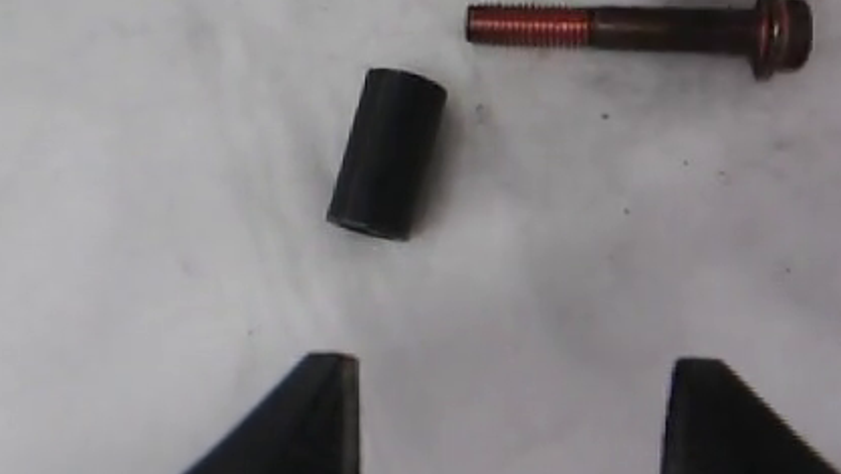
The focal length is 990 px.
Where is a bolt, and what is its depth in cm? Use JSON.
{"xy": [769, 33], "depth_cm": 20.7}
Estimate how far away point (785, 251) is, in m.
0.22
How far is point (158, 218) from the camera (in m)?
0.21
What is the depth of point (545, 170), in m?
0.22
